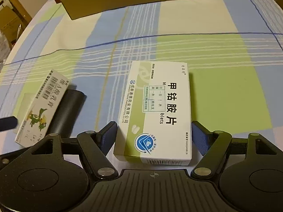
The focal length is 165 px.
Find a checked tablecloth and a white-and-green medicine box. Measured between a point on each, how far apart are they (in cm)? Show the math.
Checked tablecloth: pixel (220, 86), depth ≈ 20.4 cm
White-and-green medicine box: pixel (157, 110), depth ≈ 14.3 cm
Difference in the image plane ≈ 8.7 cm
Depth difference = 20.4 - 14.3 = 6.1 cm
Straight-line distance = √(difference in the image plane² + depth difference²) = √(8.7² + 6.1²) = 10.6 cm
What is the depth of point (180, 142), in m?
0.12
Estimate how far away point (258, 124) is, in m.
0.17
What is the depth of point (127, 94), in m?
0.15
